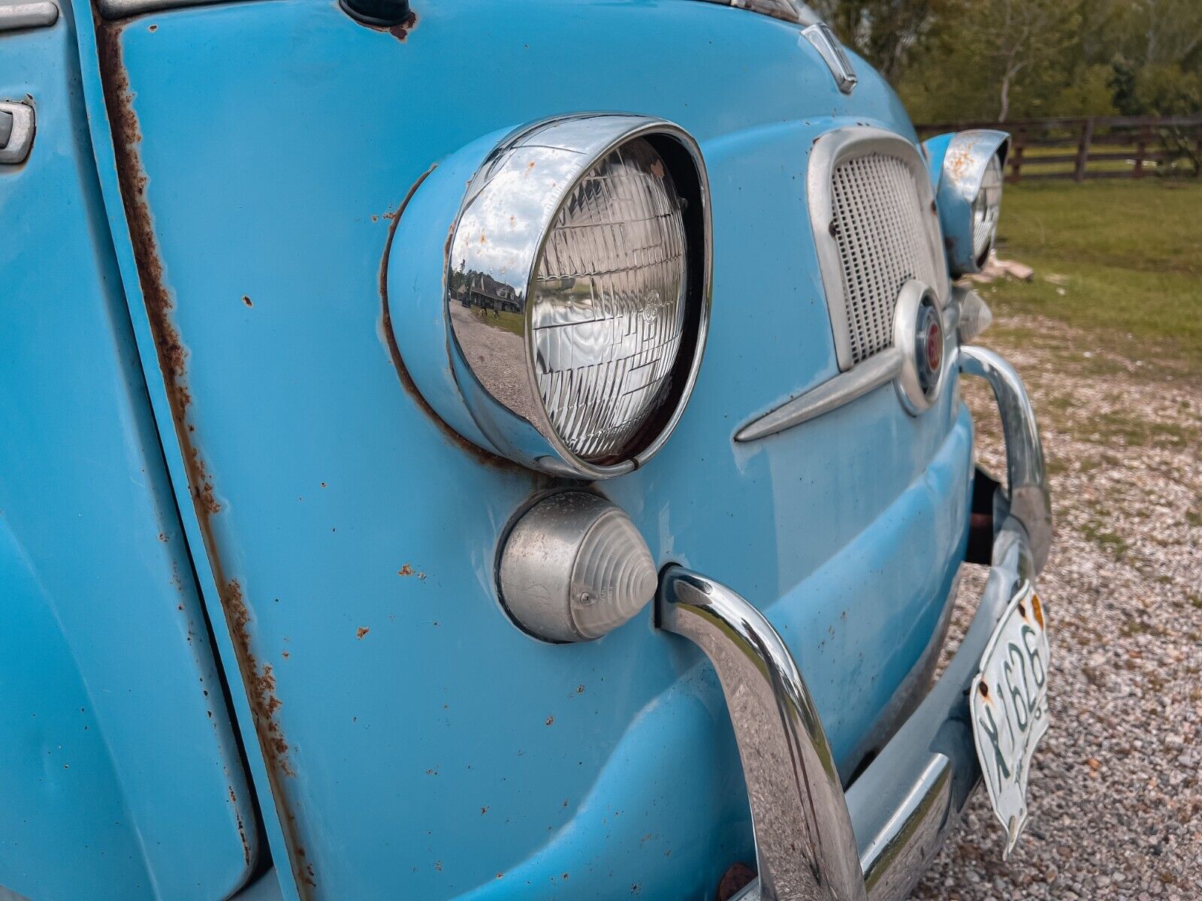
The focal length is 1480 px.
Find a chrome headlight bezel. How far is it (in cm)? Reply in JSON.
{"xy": [516, 254], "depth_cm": 77.3}
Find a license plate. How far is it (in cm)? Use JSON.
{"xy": [1013, 708], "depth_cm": 129.2}
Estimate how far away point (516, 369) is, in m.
0.785
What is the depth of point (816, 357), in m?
1.131
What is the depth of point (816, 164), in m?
1.152
